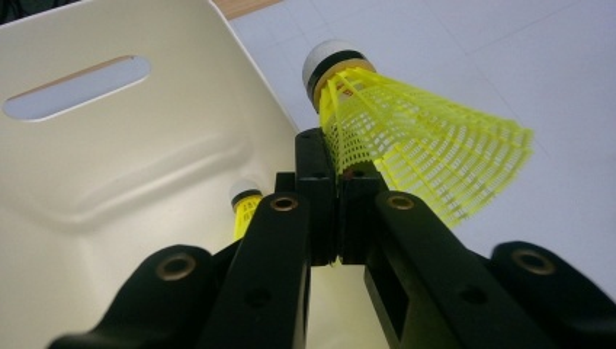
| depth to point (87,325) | 0.239 m. |
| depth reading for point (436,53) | 0.342 m. |
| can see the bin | Yes. |
